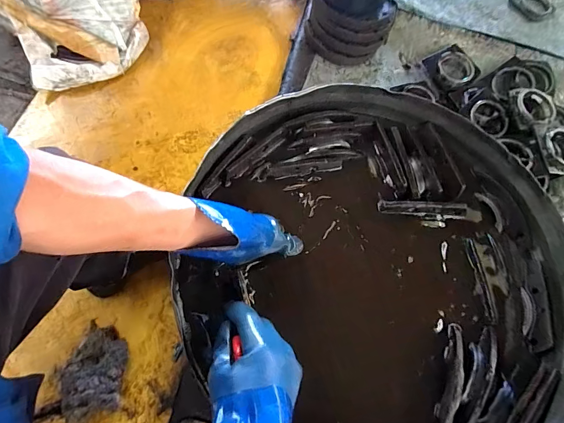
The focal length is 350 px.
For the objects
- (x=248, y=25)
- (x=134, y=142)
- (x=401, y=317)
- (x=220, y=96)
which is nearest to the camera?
(x=401, y=317)

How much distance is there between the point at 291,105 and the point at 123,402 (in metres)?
0.70

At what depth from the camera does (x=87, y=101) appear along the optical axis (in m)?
1.02

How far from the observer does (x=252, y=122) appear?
0.59m

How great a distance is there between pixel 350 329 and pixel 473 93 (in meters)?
0.91

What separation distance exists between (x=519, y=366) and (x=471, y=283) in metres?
0.12

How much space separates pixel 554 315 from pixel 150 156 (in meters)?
0.93

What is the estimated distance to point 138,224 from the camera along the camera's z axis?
0.37 metres

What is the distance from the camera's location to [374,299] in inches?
20.96

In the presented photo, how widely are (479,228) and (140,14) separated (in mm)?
1202

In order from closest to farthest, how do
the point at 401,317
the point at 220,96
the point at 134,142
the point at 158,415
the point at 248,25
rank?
the point at 401,317
the point at 158,415
the point at 134,142
the point at 220,96
the point at 248,25

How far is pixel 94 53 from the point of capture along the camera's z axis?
1051 mm

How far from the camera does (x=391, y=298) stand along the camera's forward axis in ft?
1.75

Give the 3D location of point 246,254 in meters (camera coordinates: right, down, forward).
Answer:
(-0.048, 0.058, 0.470)

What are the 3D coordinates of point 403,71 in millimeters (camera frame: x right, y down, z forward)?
(396, -460, 1153)

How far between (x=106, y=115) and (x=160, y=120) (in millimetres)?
163

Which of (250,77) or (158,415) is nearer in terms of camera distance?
(158,415)

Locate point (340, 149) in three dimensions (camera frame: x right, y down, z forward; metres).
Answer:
(0.101, -0.109, 0.615)

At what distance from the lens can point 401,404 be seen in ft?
1.61

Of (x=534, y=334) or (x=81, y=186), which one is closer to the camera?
(x=81, y=186)

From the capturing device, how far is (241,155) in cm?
57.2

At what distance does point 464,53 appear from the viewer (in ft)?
3.77
